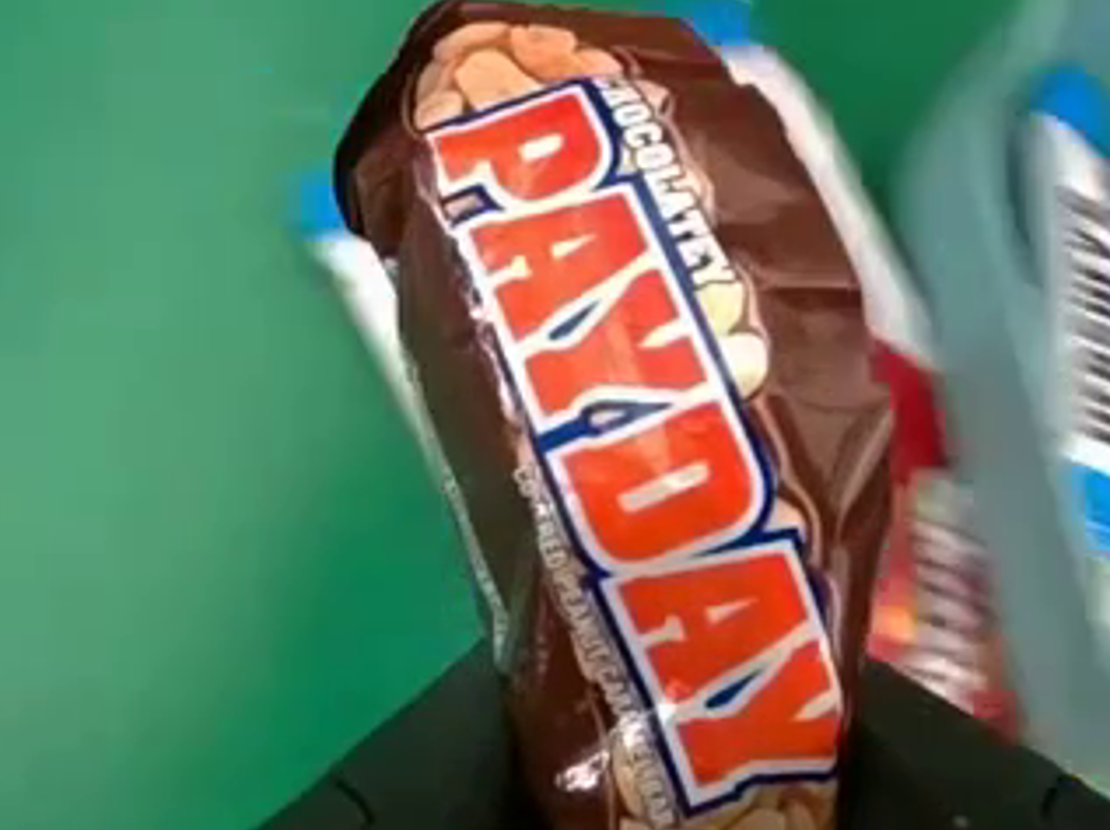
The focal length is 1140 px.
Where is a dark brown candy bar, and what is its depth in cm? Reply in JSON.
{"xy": [642, 450], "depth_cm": 7.8}
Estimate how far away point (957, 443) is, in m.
0.205
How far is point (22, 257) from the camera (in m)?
0.182
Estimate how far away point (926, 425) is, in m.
0.208
